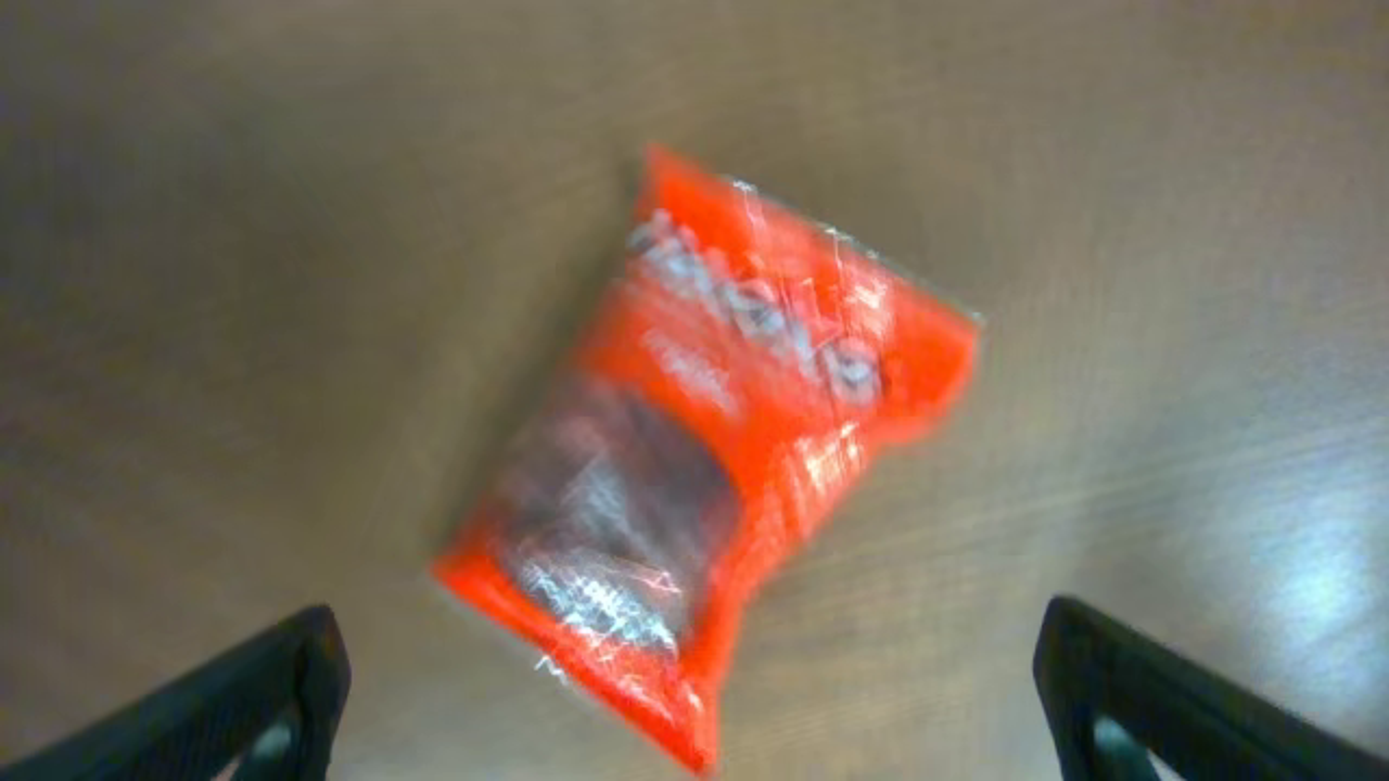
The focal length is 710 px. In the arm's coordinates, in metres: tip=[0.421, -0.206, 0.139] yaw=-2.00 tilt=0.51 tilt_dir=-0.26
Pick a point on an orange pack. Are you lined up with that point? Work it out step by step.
Orange pack: at (769, 359)
Going straight down, the gripper lands at: (729, 519)
Offset right in the picture ≈ 0.012 m
Offset up in the picture ≈ 0.050 m
Picture right, in the arm's axes = (cos(yaw), sin(yaw)) = (cos(-2.00), sin(-2.00)) = (-0.416, -0.909)
Picture up, in the arm's axes = (-sin(yaw), cos(yaw)) = (0.909, -0.416)
Move = offset right · picture right + offset up · picture up = 0.012 · (-0.416, -0.909) + 0.050 · (0.909, -0.416) = (0.040, -0.032) m
New position = tip + move = (0.421, -0.206) + (0.040, -0.032) = (0.461, -0.238) m
Length of the move = √(0.040² + (-0.032)²) = 0.051 m
Lined up (within 0.02 m)? 0.051 ≥ 0.02, so no
